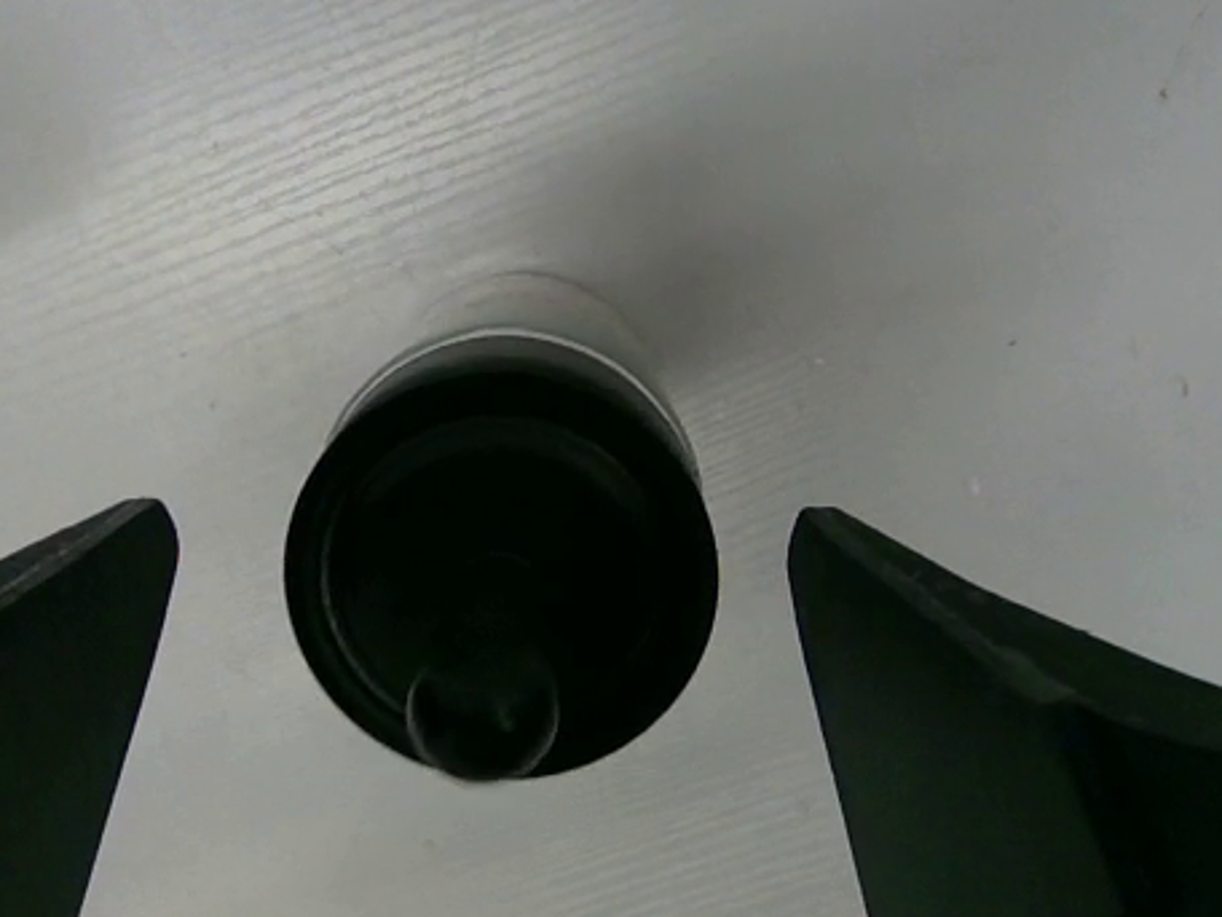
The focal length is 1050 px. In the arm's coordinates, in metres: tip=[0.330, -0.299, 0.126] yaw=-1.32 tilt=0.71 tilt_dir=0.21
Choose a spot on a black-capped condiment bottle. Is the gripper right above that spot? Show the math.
Black-capped condiment bottle: at (499, 564)
Where the gripper would land: (480, 525)
Gap right in the image ≈ 0.002 m
Gap up in the image ≈ 0.000 m
Image right, in the arm's axes = (cos(yaw), sin(yaw)) = (cos(-1.32), sin(-1.32)) = (0.248, -0.969)
Image up, in the arm's axes = (-sin(yaw), cos(yaw)) = (0.969, 0.248)
Move = gap right × image right + gap up × image up = 0.002 × (0.248, -0.969) + 0.000 × (0.969, 0.248) = (0.000, -0.002) m
New position = tip + move = (0.330, -0.299) + (0.000, -0.002) = (0.330, -0.301) m
Length of the move = √(0.000² + (-0.002)²) = 0.002 m
Lined up (within 0.02 m)? 0.002 < 0.02, so yes
